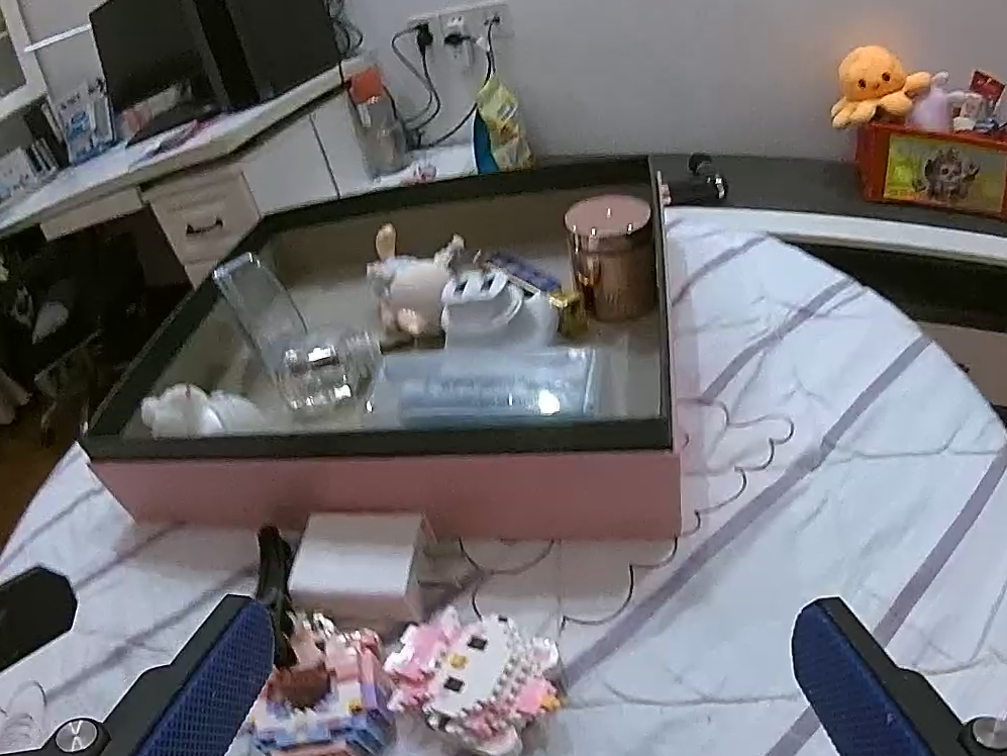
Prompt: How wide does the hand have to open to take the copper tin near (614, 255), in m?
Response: 0.041m.

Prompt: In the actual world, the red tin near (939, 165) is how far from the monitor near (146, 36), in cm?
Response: 187.8cm.

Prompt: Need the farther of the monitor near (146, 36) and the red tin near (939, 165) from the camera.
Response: The monitor.

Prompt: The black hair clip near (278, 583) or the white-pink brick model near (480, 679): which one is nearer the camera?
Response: The white-pink brick model.

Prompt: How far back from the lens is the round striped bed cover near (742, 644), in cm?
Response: 18.7cm.

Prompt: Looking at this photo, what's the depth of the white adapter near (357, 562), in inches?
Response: 8.7in.

